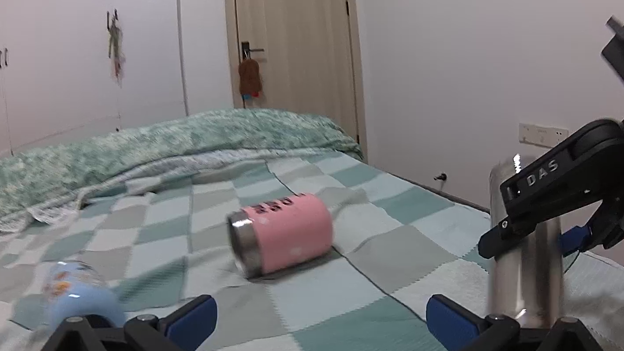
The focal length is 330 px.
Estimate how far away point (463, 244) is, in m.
0.360
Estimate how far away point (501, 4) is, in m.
1.094
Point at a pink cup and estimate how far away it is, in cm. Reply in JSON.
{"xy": [282, 239], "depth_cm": 35.8}
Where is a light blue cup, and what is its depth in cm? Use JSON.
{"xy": [78, 294], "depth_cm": 21.5}
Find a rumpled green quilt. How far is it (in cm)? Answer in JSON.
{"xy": [147, 146], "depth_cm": 81.2}
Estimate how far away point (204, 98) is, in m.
1.872
